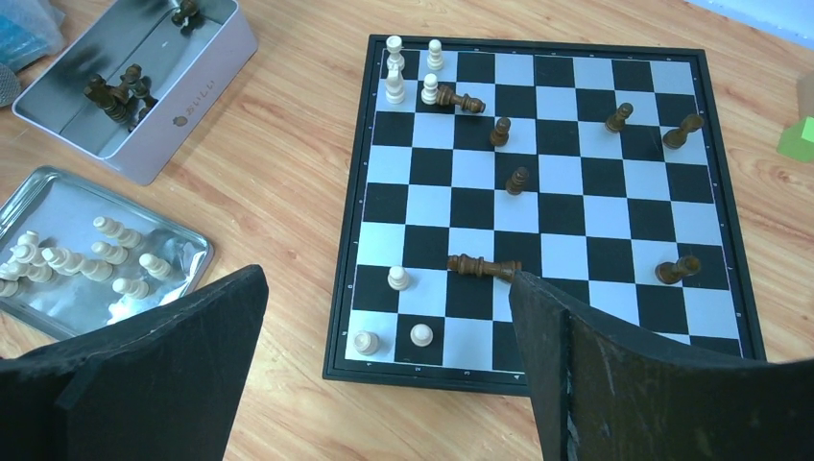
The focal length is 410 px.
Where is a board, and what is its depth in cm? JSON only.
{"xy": [623, 206], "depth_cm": 33.4}
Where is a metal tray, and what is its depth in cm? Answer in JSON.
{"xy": [72, 304], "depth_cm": 33.8}
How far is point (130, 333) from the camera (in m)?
0.089
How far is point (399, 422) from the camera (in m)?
0.304
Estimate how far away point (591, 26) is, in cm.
42.2
